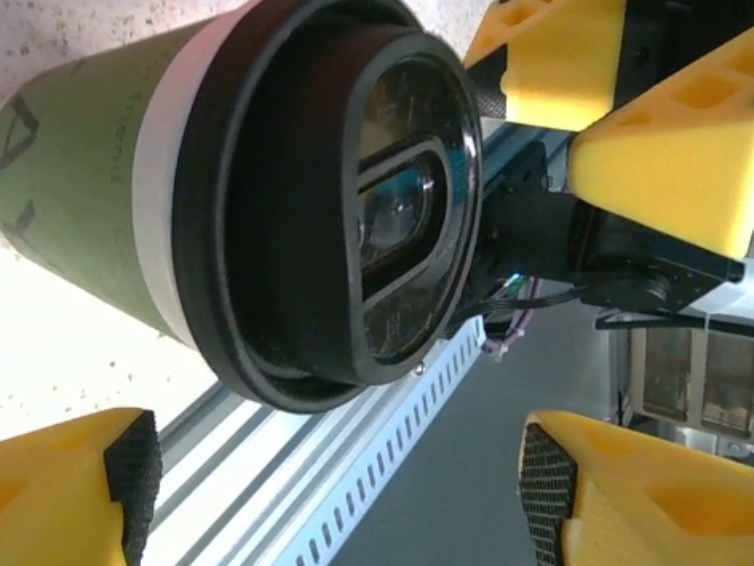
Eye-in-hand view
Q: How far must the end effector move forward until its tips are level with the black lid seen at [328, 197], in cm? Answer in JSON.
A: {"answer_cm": 2.2}
